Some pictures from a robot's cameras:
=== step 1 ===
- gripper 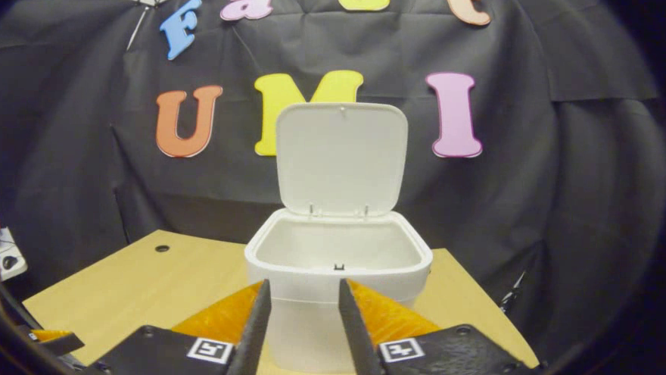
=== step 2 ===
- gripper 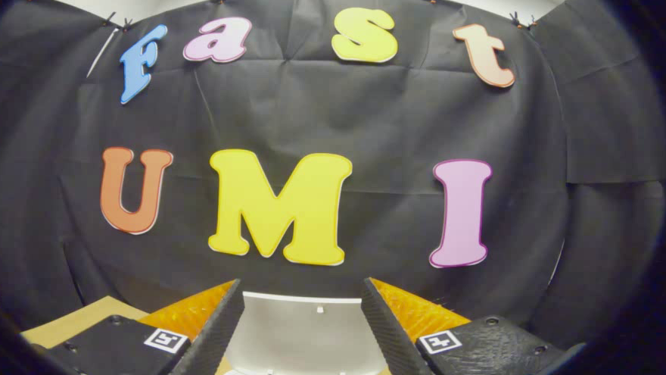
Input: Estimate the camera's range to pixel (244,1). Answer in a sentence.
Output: Pixel (244,1) sits 22.4 inches from the camera.
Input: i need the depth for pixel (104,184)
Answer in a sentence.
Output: Looking through the camera, pixel (104,184) is about 20.8 inches away.
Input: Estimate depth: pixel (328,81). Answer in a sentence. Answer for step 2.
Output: The range from the camera to pixel (328,81) is 22.7 inches.
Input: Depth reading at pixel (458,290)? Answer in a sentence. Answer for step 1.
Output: Pixel (458,290) lies at roughly 21.2 inches from the camera.
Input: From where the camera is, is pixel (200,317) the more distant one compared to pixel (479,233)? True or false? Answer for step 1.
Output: False.
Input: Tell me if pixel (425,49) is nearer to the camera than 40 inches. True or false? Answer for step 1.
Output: True.
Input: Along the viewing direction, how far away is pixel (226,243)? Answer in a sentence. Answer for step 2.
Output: Looking through the camera, pixel (226,243) is about 22.1 inches away.
